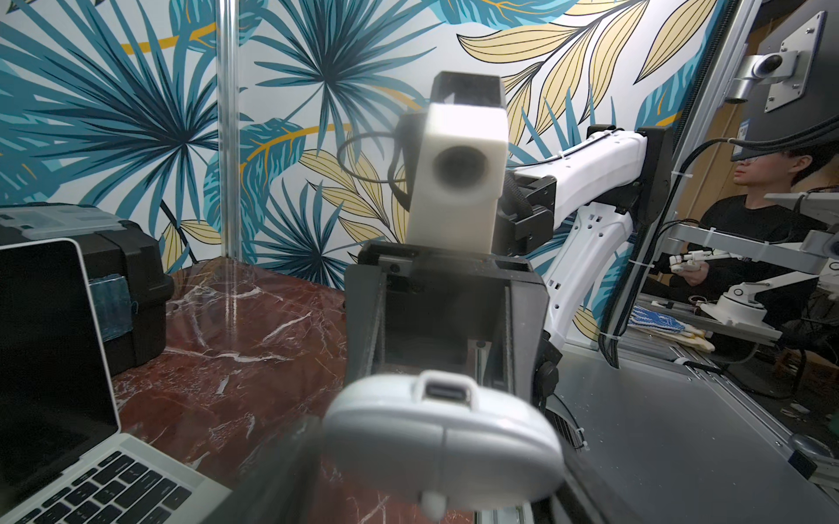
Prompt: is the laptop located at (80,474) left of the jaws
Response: Yes

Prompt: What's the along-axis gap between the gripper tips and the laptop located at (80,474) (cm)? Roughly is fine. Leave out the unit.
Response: 10

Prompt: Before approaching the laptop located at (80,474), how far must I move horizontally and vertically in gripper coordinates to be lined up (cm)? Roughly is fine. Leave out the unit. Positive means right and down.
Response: [-32, 21]

